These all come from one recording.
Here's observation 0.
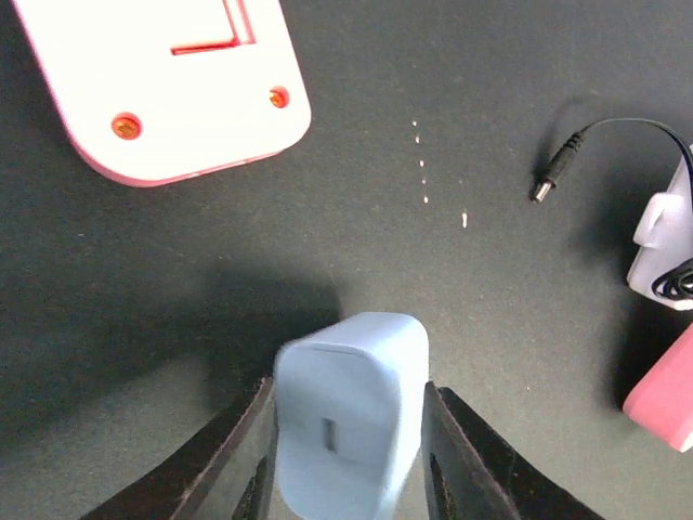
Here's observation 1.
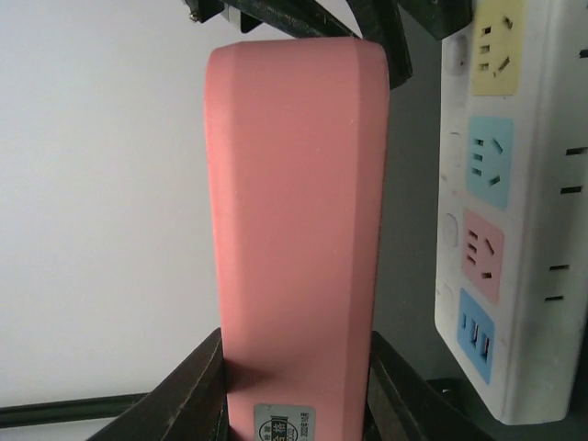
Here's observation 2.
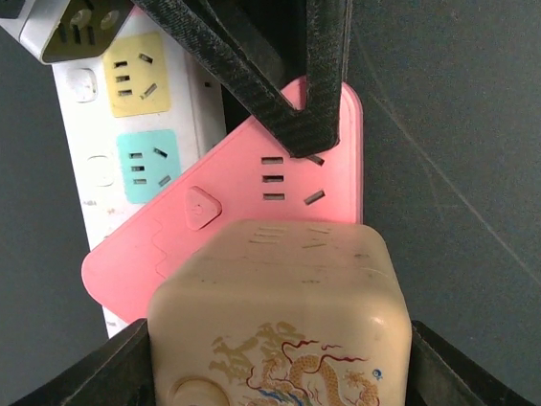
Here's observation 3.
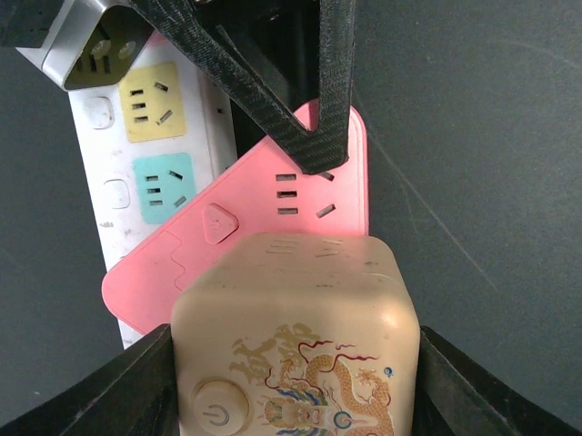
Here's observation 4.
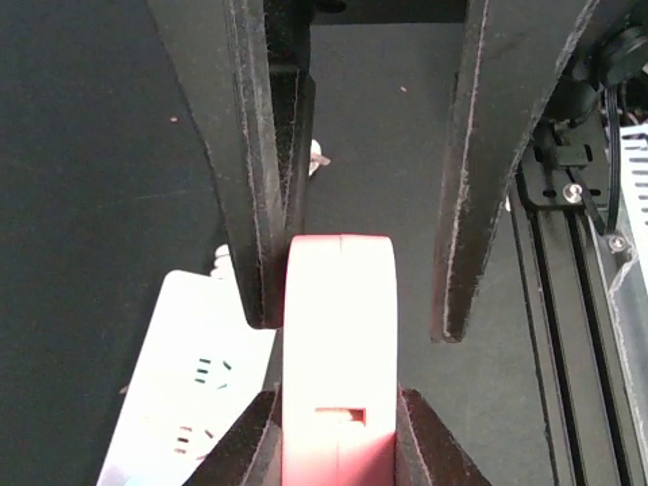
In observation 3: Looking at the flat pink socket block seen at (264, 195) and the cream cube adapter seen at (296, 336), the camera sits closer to the cream cube adapter.
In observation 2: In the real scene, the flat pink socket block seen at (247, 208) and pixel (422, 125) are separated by 89 millimetres, point to point.
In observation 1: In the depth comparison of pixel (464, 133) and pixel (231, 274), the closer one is pixel (231, 274).
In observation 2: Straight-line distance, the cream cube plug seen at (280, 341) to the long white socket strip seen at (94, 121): 159 millimetres.
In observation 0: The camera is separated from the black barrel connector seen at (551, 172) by 181 millimetres.
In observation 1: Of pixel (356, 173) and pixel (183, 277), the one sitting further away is pixel (183, 277).
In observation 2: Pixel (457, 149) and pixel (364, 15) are 71 millimetres apart.
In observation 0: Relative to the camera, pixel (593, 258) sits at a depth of 211 millimetres.
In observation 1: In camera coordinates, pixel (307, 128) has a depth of 64 millimetres.
